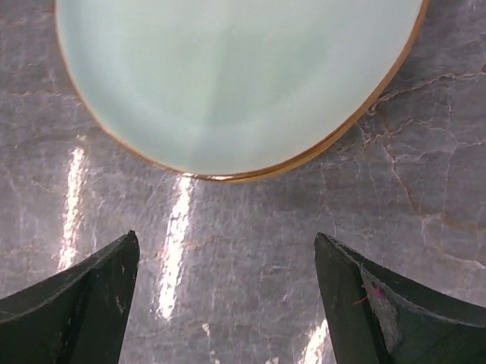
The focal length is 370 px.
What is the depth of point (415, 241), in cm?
19.8
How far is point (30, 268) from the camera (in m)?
0.29
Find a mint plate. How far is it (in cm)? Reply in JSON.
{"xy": [232, 63], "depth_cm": 19.4}
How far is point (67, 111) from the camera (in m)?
0.26
